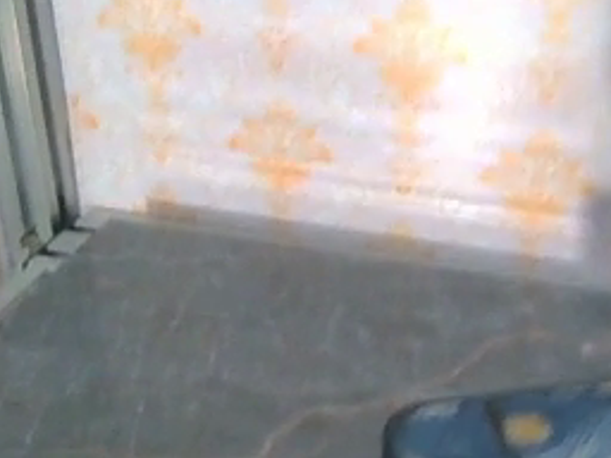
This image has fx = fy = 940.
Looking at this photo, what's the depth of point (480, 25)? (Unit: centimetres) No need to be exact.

About 47 centimetres.

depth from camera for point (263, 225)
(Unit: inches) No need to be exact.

Point (263, 225) sits about 21 inches away.

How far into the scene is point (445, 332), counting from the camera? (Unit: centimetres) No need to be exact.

Roughly 43 centimetres.

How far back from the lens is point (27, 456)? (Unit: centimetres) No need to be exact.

About 36 centimetres from the camera.

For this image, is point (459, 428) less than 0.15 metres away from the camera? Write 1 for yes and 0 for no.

0

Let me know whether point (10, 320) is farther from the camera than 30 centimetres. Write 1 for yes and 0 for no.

1

